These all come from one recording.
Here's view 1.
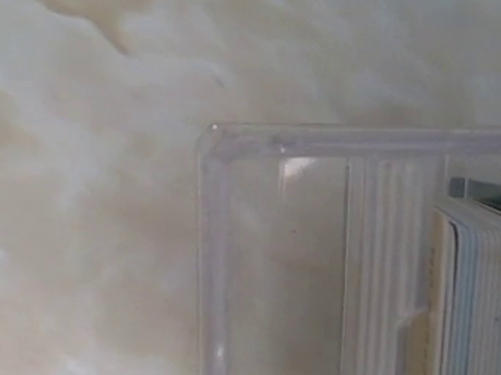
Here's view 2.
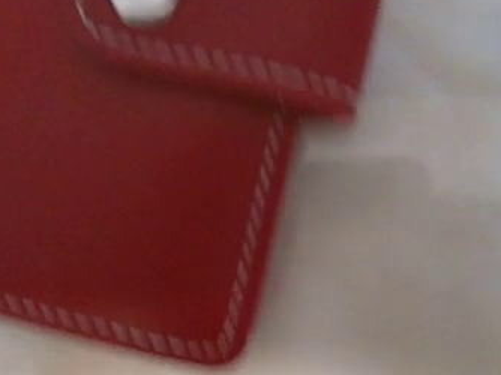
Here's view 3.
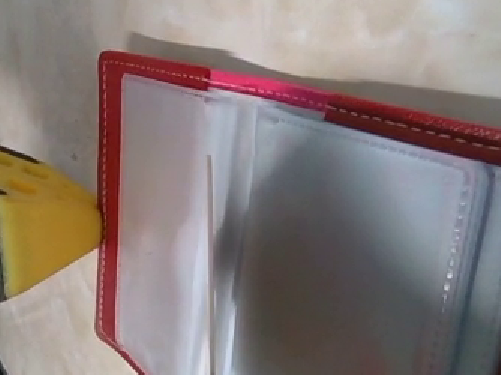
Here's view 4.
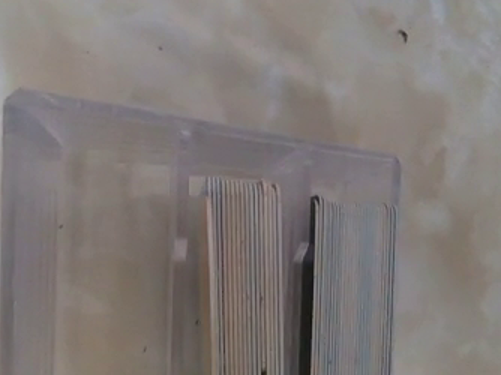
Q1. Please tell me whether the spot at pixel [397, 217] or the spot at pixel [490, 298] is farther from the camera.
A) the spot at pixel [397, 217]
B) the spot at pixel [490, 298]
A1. B

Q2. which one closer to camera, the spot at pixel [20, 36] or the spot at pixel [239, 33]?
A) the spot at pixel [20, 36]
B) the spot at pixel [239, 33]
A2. A

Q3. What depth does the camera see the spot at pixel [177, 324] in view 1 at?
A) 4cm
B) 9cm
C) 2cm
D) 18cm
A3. D

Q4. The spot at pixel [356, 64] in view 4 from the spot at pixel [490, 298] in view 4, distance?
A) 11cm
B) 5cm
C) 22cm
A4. A

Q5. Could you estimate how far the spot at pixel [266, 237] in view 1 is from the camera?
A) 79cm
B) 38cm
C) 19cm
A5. C

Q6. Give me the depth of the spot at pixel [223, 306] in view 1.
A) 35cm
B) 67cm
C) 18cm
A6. C

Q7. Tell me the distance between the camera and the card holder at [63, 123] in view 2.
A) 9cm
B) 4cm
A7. A

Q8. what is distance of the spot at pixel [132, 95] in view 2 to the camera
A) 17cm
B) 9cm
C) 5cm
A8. B

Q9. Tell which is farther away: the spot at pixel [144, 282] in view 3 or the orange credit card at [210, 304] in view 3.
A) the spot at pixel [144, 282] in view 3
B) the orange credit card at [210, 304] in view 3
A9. A

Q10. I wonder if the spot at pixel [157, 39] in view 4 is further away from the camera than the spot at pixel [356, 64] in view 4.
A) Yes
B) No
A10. B

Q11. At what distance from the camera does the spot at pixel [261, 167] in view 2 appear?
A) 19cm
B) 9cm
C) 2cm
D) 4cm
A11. B

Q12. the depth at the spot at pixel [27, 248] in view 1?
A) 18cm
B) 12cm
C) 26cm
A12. A

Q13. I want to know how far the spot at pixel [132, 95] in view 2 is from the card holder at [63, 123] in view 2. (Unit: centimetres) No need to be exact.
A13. 1cm

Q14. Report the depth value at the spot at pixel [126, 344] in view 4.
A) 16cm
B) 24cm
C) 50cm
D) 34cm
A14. A

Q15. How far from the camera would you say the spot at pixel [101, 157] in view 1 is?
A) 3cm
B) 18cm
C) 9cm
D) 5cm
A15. B

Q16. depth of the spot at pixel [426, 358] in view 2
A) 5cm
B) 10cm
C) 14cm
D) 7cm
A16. B

